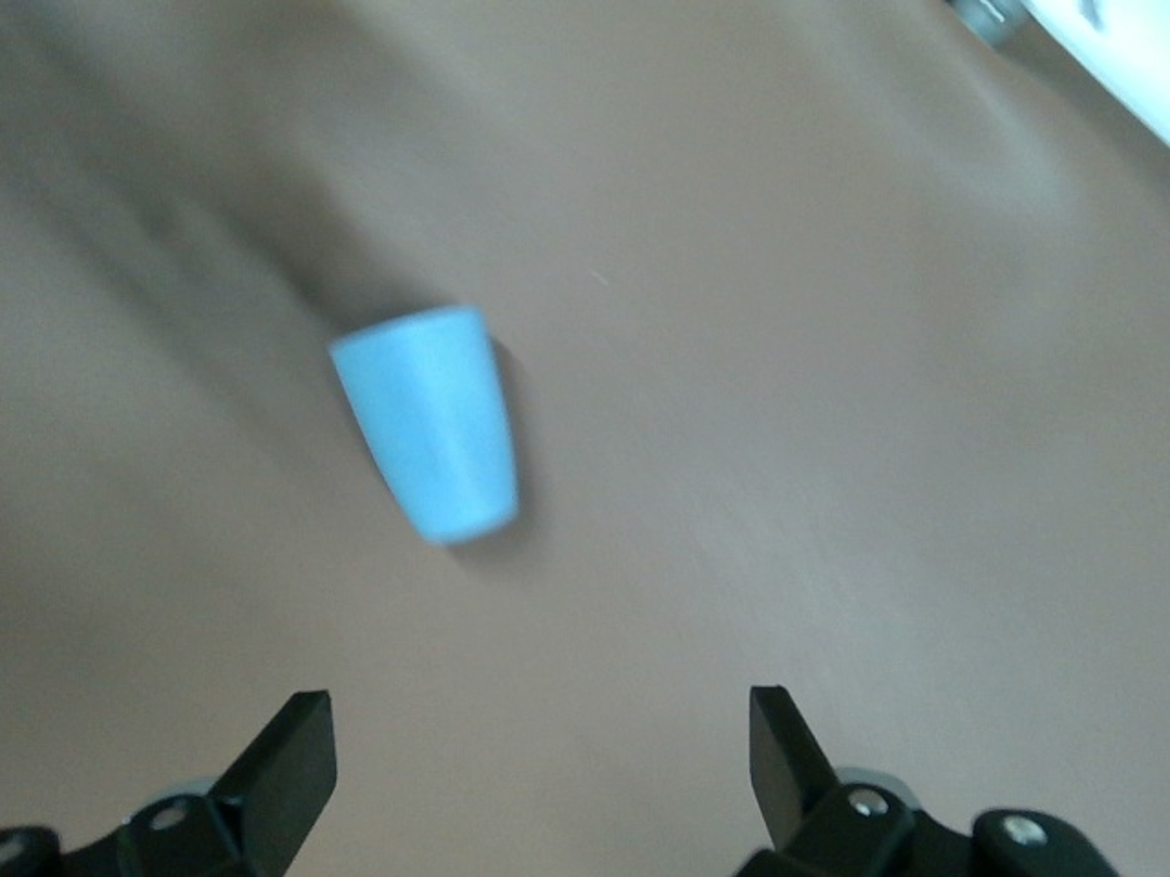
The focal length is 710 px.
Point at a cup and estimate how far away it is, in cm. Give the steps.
Pixel: (421, 379)
Endpoints: (401, 318), (473, 535)
Span in the image = √((473 − 401)² + (535 − 318)²) = 229 px
True span ≈ 11.2 cm
Depth = focal length × true span ÷ span in the image = 710 × 11.2 ÷ 229 = 34.7 cm
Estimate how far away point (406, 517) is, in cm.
39.1
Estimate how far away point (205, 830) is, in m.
0.100
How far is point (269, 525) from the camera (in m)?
0.388
